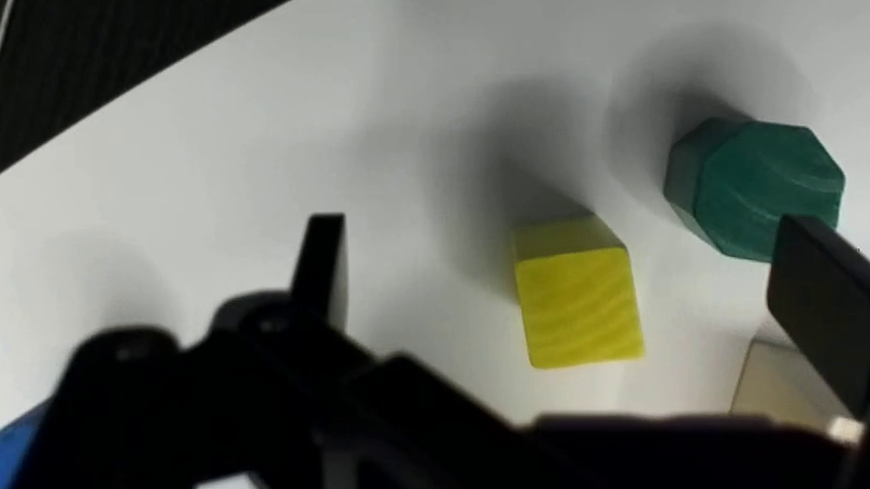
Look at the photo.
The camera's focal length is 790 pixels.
[request] the green block at column 752, row 174, width
Report lengths in mm. Tell me briefly.
[reply] The green block at column 752, row 174 has a width of 49 millimetres.
